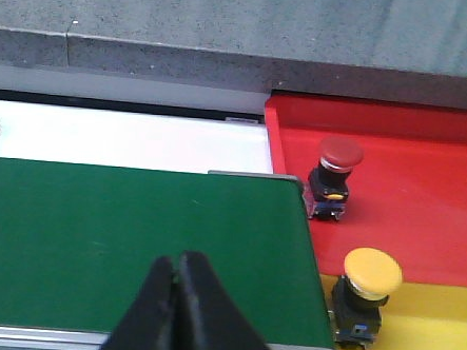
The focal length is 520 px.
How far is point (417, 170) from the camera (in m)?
0.554
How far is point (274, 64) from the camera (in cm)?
53.9
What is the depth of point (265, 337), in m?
0.313
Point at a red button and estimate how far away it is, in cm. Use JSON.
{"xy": [342, 152], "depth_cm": 44.6}
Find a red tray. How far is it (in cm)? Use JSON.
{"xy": [433, 186], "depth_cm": 53.6}
